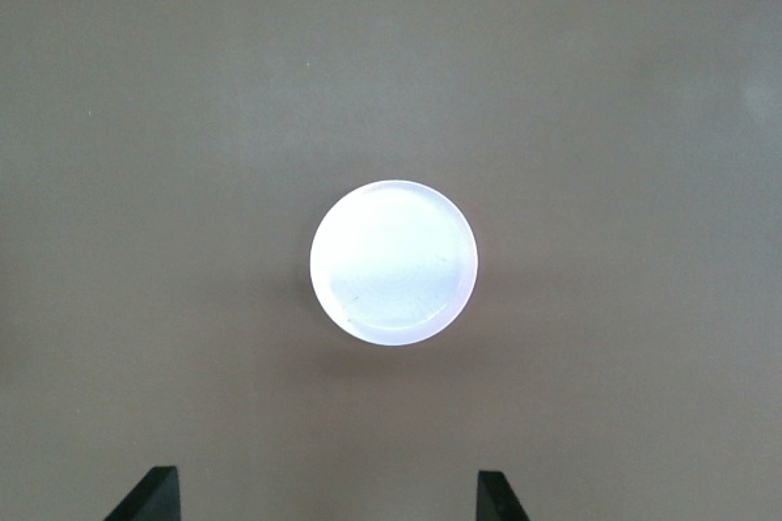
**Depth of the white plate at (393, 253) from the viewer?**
approximately 569 millimeters

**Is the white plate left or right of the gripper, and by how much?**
right: 46 millimeters

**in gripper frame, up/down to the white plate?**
up: 62 millimeters

